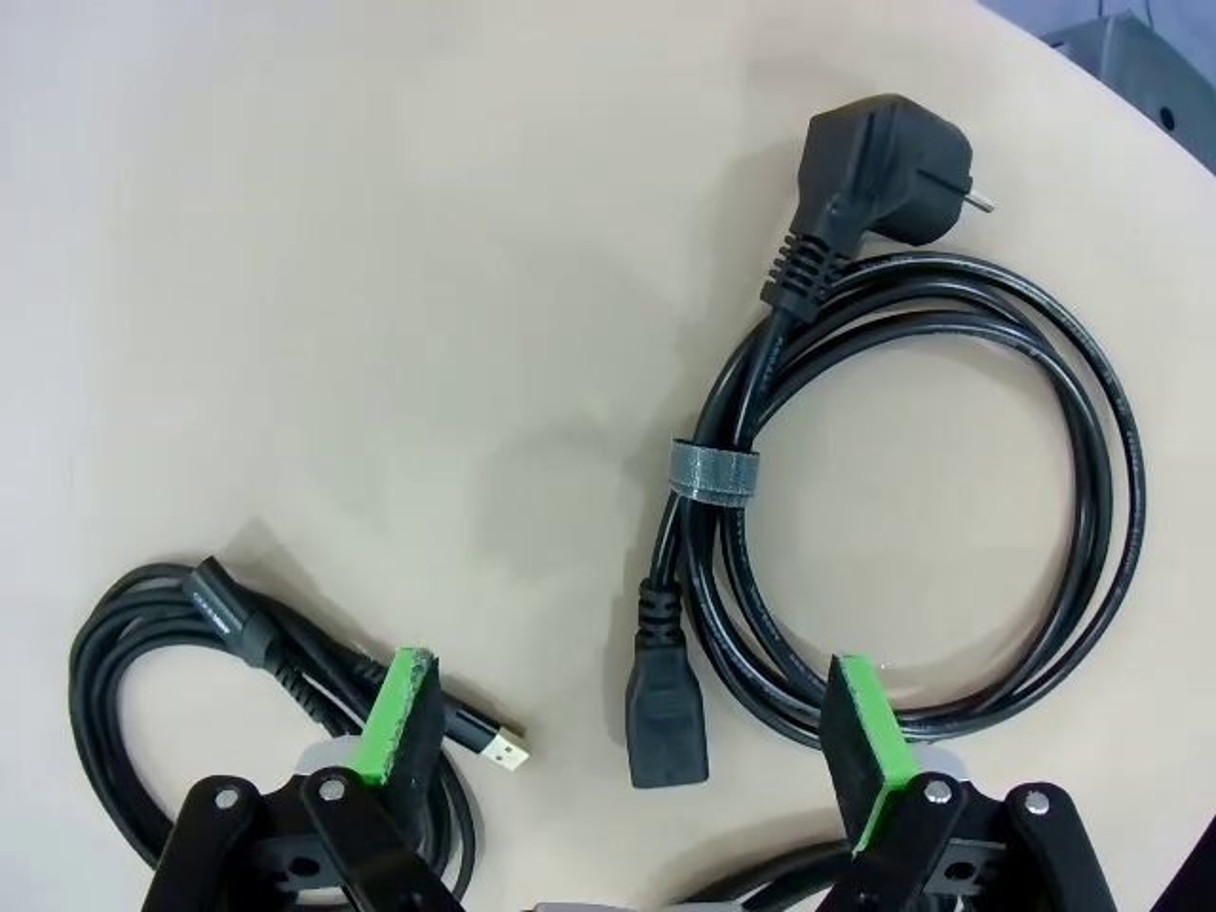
how wide is the black plug at <665, 713>, more than 0.8 cm? -> Yes
